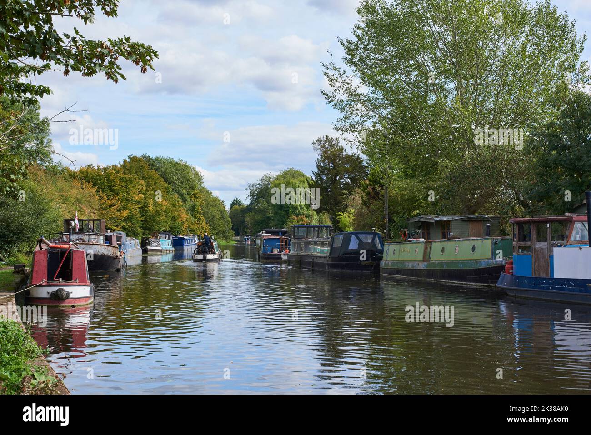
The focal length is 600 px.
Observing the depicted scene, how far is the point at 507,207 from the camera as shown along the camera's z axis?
3581cm

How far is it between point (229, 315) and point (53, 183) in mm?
39321

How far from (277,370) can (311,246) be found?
132 ft

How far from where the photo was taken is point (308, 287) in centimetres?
3178

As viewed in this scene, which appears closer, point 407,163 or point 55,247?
point 55,247

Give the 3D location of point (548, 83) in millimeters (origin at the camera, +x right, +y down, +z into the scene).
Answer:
(15849, -8402, 37406)

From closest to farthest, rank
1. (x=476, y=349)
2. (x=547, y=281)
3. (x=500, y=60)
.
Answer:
(x=476, y=349) → (x=547, y=281) → (x=500, y=60)

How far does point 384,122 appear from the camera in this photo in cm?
4072

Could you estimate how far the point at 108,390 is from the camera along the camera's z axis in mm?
10055

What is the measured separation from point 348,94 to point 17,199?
27.6m

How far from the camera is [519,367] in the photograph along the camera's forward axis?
39.0 ft

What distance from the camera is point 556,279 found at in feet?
71.5

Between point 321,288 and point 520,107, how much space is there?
1774 centimetres

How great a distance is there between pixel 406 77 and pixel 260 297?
2114 centimetres

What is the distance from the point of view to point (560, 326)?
17.0 metres

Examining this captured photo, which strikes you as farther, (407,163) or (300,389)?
(407,163)

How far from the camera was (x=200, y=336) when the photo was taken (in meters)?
16.0

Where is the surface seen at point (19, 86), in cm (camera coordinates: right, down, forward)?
(-602, -287, 1304)

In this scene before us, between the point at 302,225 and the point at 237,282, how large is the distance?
24048mm

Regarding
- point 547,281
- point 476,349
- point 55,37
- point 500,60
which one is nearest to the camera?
point 55,37

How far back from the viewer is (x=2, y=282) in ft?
83.1

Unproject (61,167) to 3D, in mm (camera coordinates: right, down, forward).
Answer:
(-25241, -5446, 64438)
